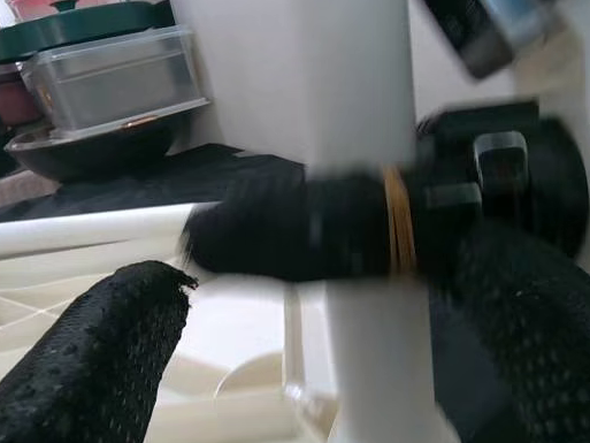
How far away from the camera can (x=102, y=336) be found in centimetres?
6.9

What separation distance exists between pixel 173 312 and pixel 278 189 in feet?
0.12

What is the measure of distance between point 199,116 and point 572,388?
2.889ft

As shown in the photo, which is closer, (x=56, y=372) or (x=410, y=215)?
(x=56, y=372)

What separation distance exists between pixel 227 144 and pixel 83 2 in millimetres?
527

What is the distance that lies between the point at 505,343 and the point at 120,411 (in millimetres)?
62

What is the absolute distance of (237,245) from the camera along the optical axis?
11.0cm

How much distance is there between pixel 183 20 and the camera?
0.84 meters

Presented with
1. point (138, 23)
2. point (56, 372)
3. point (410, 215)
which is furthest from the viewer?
point (138, 23)

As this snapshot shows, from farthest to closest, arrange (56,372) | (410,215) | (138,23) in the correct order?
(138,23) → (410,215) → (56,372)

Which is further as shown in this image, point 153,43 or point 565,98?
point 153,43

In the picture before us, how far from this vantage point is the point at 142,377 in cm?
7.7

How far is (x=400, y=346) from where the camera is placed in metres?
0.13

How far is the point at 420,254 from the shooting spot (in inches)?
3.85

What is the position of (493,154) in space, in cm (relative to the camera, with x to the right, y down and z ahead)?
(4.9, -1.6, 11.5)

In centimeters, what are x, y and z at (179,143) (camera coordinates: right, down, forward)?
(-22.2, -15.1, 91.2)

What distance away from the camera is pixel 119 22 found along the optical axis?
778 millimetres

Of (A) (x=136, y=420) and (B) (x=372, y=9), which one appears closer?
(A) (x=136, y=420)

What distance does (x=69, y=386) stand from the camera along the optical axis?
6.1cm

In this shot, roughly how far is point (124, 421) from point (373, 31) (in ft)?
0.31

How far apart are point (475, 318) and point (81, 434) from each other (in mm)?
67

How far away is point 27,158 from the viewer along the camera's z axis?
32.36 inches

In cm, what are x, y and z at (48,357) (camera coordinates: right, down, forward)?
(-3.4, 1.9, 6.3)
